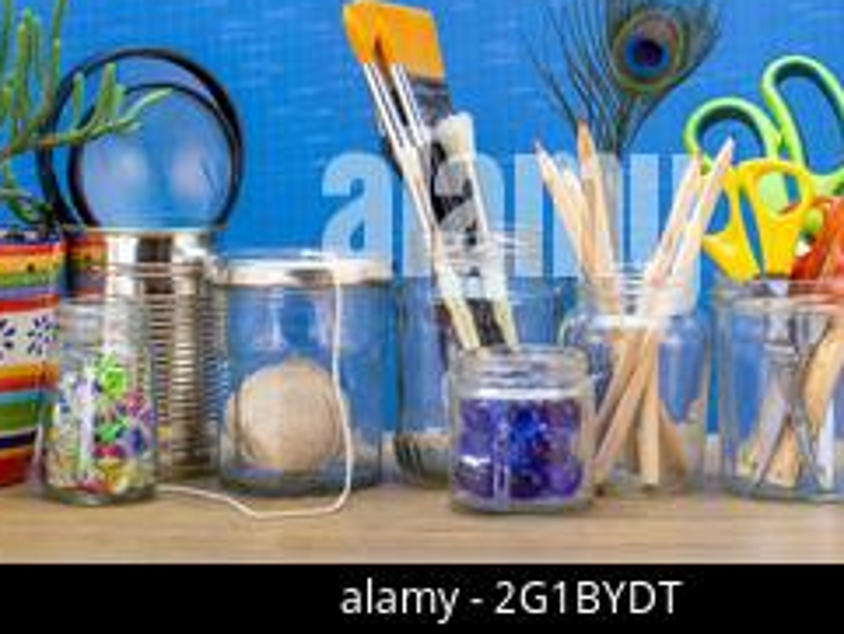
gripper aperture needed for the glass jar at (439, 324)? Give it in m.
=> ~0.07 metres.
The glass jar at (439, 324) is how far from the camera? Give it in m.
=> ~1.43 metres.
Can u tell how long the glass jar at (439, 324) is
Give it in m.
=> ~0.11 metres.
